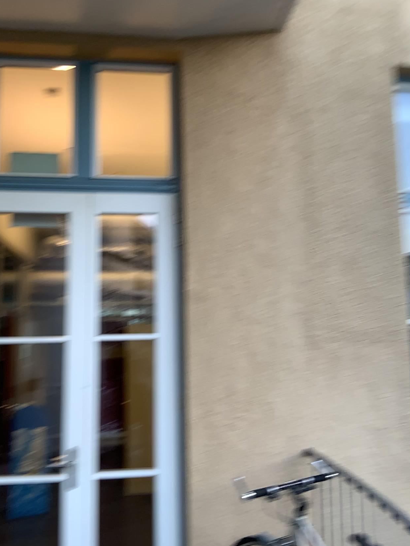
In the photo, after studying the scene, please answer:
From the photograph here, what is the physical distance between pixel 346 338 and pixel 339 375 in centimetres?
22

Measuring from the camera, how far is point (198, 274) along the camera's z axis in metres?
3.13

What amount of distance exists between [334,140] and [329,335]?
1.21 metres

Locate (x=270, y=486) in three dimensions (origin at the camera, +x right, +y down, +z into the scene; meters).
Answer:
(0.37, 1.21, 3.00)

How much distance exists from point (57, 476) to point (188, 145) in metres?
2.10

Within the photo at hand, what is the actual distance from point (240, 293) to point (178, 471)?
3.65 ft

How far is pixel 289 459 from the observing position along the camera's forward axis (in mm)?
3030

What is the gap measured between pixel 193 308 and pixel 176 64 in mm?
1556

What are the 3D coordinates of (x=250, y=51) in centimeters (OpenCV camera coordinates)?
(29, -140, 330)

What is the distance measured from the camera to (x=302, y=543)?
2537 mm

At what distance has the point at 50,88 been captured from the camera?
382 centimetres

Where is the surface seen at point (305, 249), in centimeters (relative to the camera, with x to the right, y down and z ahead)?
(60, -14, 319)

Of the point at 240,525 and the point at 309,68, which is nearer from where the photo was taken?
the point at 240,525

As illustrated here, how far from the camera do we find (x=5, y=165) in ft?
10.8

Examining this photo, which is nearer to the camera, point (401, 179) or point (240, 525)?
point (240, 525)

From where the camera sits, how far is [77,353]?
312 cm

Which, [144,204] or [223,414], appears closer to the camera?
[223,414]

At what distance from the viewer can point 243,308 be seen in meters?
3.10

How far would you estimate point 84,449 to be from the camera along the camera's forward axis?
3052 mm

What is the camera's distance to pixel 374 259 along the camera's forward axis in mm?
3221

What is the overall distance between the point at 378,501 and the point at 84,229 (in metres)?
2.35
